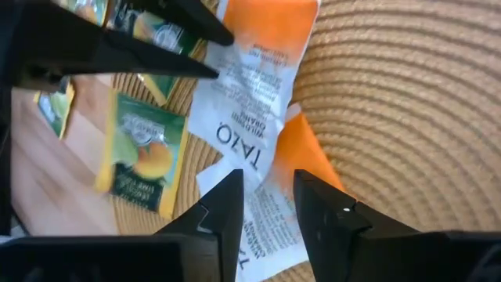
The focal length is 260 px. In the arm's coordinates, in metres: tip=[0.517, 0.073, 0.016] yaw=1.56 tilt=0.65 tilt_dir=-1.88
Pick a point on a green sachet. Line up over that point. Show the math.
Green sachet: pixel (146, 135)
Where the gripper would land: (286, 175)
Error right in the image ≈ -0.103 m
Error up in the image ≈ 0.009 m
Image right, in the arm's axes = (cos(yaw), sin(yaw)) = (cos(1.56), sin(1.56)) = (0.011, 1.000)
Image up, in the arm's axes = (-sin(yaw), cos(yaw)) = (-1.000, 0.011)
Move = error right * image right + error up * image up = -0.103 * (0.011, 1.000) + 0.009 * (-1.000, 0.011) = (-0.010, -0.103) m
New position = tip + move = (0.517, 0.073) + (-0.010, -0.103) = (0.507, -0.030) m
Distance to move = sqrt((-0.010)^2 + (-0.103)^2) = 0.103 m
Lined up before moving (within 0.02 m)? 0.103 >= 0.02, so no
